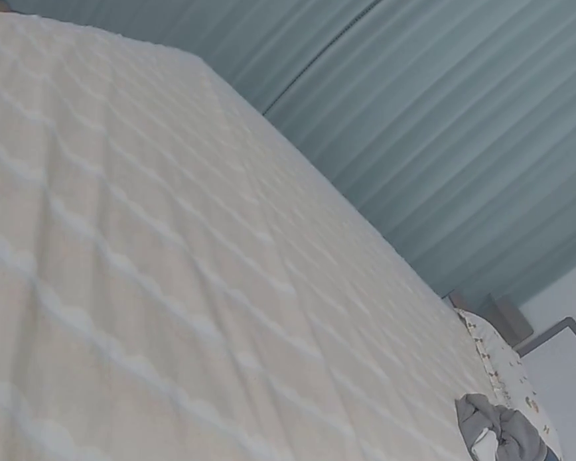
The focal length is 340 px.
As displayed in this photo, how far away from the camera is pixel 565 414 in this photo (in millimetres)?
1038

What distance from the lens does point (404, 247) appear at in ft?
5.544

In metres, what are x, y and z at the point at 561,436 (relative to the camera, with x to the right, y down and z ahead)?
(1.139, 0.803, 0.977)

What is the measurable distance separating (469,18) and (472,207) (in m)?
0.877

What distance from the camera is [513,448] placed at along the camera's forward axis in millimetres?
480

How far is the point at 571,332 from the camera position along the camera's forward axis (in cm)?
132.6

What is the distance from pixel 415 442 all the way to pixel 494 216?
1.514 metres

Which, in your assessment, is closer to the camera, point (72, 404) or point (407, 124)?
point (72, 404)

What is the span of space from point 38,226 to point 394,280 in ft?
2.969

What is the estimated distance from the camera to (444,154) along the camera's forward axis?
1511mm

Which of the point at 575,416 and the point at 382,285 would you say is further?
the point at 575,416

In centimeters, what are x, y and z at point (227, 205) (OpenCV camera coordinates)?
(-8.8, -3.7, 51.2)

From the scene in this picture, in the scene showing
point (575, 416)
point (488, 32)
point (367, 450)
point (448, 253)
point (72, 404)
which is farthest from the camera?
point (448, 253)

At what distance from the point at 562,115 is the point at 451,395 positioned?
1.517 meters

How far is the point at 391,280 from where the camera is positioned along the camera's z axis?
0.937 m

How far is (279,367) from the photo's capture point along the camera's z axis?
332 mm

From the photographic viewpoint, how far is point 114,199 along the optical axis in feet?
1.114

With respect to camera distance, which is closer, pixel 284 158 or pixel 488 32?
pixel 284 158

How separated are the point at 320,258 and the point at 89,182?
419 mm

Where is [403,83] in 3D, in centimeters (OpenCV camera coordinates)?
(47.6, -65.3, 142.5)

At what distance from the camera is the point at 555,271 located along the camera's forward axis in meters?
1.636

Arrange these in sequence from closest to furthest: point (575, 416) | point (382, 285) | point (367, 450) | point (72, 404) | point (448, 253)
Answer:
point (72, 404) < point (367, 450) < point (382, 285) < point (575, 416) < point (448, 253)

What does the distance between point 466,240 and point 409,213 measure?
351 millimetres
